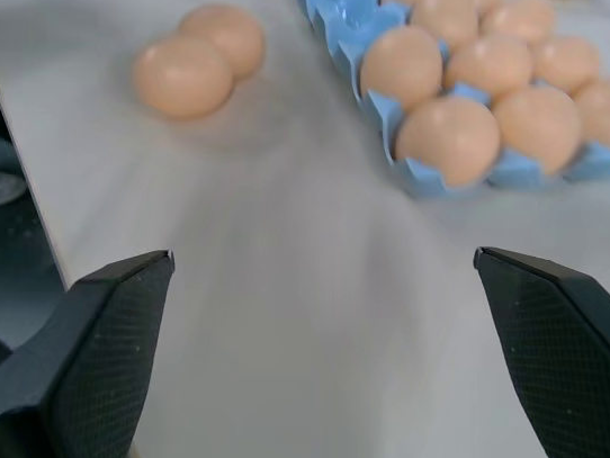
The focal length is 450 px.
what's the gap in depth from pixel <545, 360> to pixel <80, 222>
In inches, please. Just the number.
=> 4.7
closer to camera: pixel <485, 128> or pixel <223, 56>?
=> pixel <485, 128>
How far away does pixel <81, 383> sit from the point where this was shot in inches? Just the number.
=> 2.4
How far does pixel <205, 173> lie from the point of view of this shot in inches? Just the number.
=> 8.8
